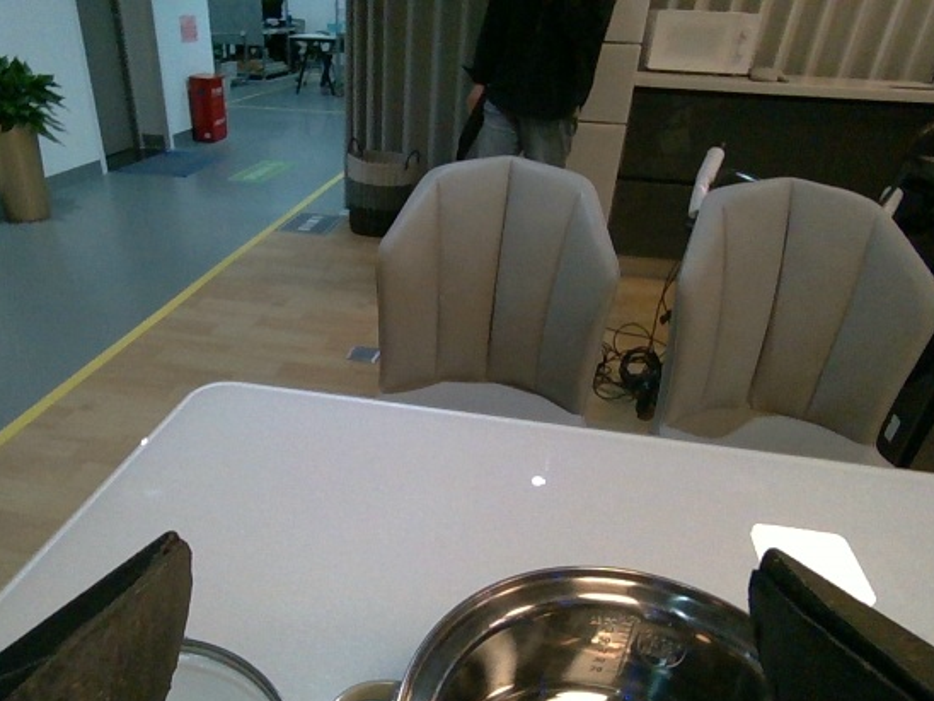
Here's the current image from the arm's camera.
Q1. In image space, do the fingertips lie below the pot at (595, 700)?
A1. no

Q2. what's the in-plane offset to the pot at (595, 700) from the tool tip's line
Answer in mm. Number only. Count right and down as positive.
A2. (+105, +276)

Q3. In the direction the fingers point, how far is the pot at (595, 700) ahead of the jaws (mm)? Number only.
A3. 187

